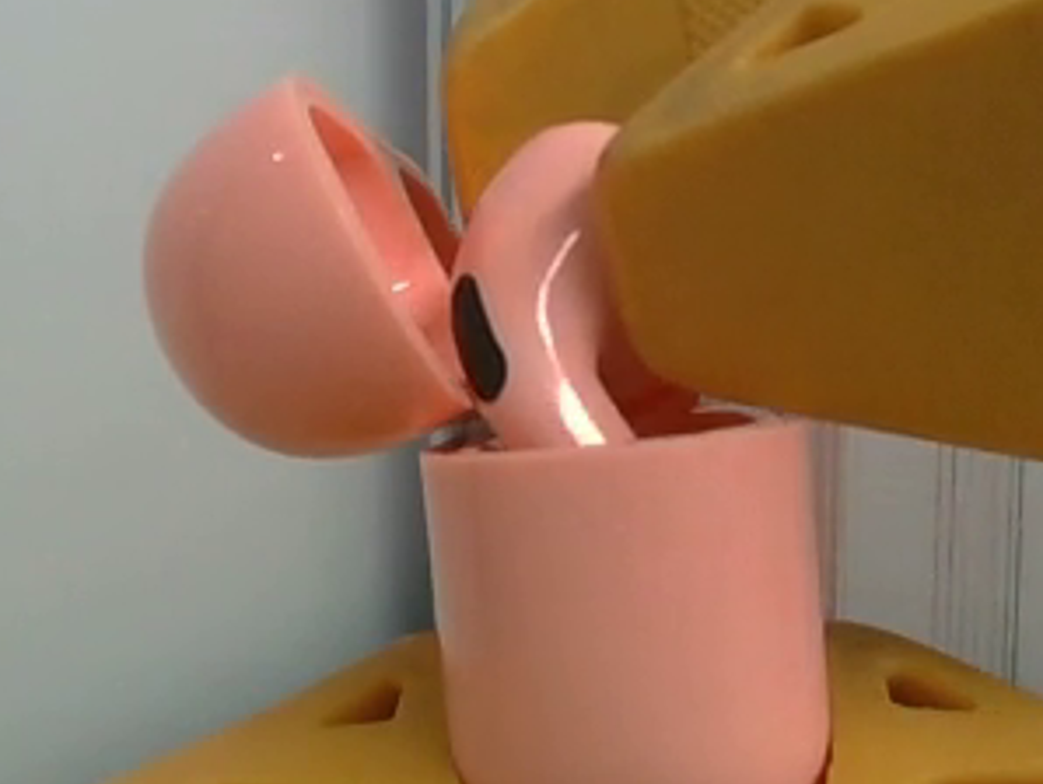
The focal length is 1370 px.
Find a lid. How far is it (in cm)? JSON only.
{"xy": [267, 271], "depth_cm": 7.0}
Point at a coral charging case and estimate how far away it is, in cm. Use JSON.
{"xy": [628, 722], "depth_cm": 6.7}
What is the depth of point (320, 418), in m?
0.07
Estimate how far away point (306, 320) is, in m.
0.07
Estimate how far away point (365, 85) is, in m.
0.92
